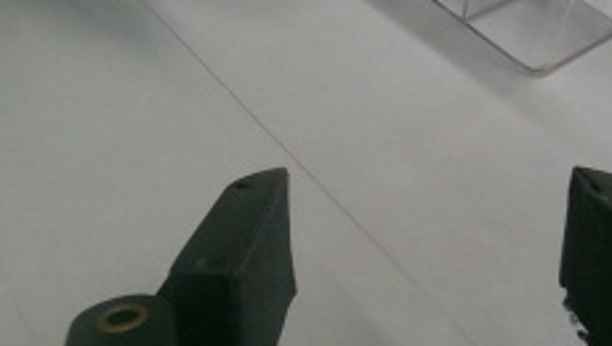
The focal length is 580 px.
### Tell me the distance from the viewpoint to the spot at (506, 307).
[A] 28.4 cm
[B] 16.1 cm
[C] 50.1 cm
[B] 16.1 cm

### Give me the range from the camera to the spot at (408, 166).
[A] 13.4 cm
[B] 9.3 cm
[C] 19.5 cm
[C] 19.5 cm

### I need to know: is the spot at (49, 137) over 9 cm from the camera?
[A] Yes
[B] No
[A] Yes

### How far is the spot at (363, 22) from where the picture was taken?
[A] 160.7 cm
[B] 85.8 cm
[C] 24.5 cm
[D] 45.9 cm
[C] 24.5 cm

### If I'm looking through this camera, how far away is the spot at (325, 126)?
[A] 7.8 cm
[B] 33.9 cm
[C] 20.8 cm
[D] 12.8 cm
[C] 20.8 cm

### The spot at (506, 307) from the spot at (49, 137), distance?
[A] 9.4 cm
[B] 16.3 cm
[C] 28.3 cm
[B] 16.3 cm

